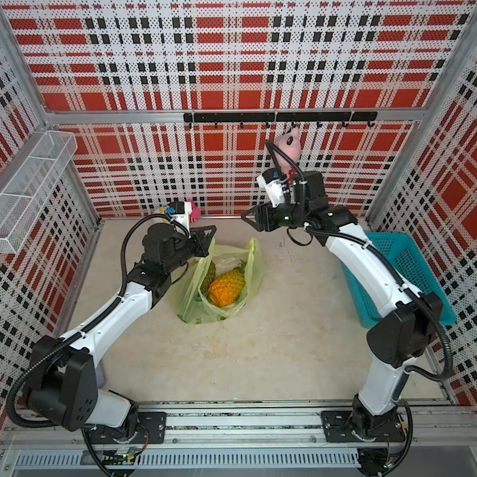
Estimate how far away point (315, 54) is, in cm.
79.7
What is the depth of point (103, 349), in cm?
48.0
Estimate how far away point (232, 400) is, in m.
0.799
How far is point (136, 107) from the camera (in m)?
0.909
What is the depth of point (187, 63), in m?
0.815
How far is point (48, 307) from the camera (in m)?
0.952
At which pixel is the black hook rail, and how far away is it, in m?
(292, 117), 0.903 m
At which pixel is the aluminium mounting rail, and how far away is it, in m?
(200, 436), 0.748 m
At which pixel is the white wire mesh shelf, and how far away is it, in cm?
(6, 226), 69.8 cm
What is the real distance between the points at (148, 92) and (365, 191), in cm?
89.4
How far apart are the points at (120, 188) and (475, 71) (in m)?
1.165
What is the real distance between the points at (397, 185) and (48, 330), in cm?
133.8
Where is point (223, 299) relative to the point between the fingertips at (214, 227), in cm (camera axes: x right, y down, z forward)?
2.6, 21.9, 12.1
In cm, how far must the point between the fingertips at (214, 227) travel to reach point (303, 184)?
26.9
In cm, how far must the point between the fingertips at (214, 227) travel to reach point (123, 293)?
31.8
